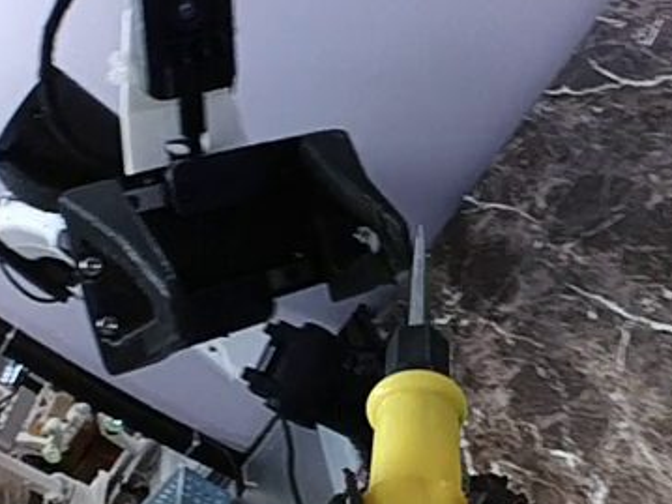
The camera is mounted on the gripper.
Looking at point (102, 113) and point (130, 396), what sits nearer the lens is point (102, 113).
Looking at point (528, 465) and point (96, 491), what sits nearer the lens is point (528, 465).
Looking at point (257, 100) and point (238, 435), what sits nearer the lens is point (257, 100).
